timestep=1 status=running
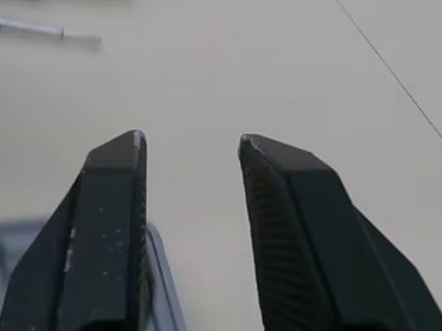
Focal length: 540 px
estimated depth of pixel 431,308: 6.7 centimetres
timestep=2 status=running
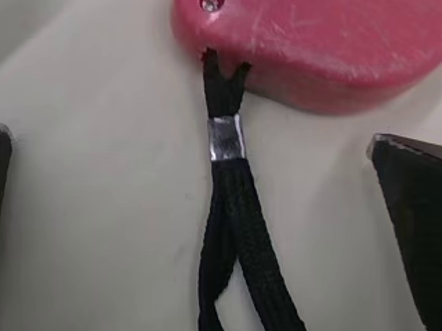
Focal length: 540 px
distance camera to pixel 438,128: 11.7 centimetres
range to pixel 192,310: 9.6 centimetres
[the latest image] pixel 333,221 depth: 10.6 centimetres
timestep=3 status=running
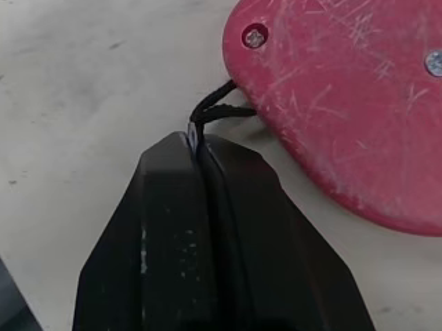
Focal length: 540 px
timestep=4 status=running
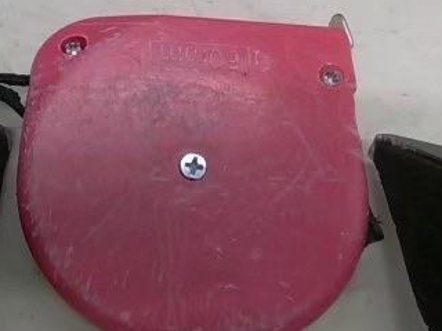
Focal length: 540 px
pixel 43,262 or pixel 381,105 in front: Pixel 43,262
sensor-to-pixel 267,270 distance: 8.1 centimetres
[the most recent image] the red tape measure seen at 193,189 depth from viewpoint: 8.2 centimetres
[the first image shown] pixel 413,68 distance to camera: 35.8 centimetres
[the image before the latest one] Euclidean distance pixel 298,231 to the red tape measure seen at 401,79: 3.3 centimetres
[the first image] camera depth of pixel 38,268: 6.4 centimetres
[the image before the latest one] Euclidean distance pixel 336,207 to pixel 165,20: 4.9 centimetres
